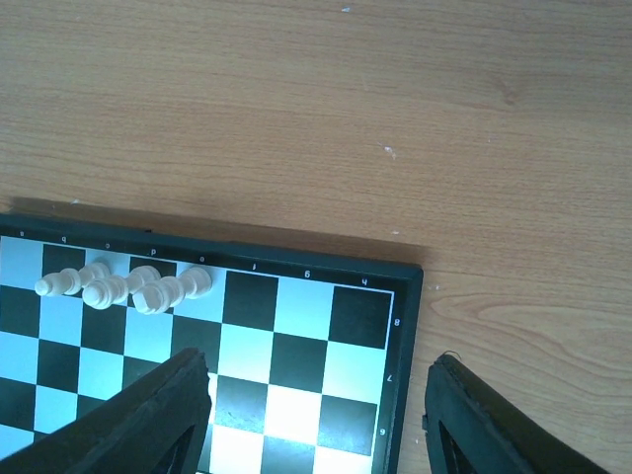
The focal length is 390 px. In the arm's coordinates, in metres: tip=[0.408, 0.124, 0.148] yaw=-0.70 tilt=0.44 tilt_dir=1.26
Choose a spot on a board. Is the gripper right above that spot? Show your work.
Board: pixel (303, 335)
Where the gripper would land: (359, 289)
Offset right in the image ≈ -0.030 m
Offset up in the image ≈ -0.028 m
Image right, in the arm's axes = (cos(yaw), sin(yaw)) = (cos(-0.70), sin(-0.70)) = (0.765, -0.644)
Image up, in the arm's axes = (-sin(yaw), cos(yaw)) = (0.644, 0.765)
Move = offset right × image right + offset up × image up = -0.030 × (0.765, -0.644) + (-0.028) × (0.644, 0.765) = (-0.041, -0.002) m
New position = tip + move = (0.408, 0.124) + (-0.041, -0.002) = (0.367, 0.122) m
Length of the move = √((-0.041)² + (-0.002)²) = 0.041 m
Lined up (within 0.02 m)? 0.041 ≥ 0.02, so no
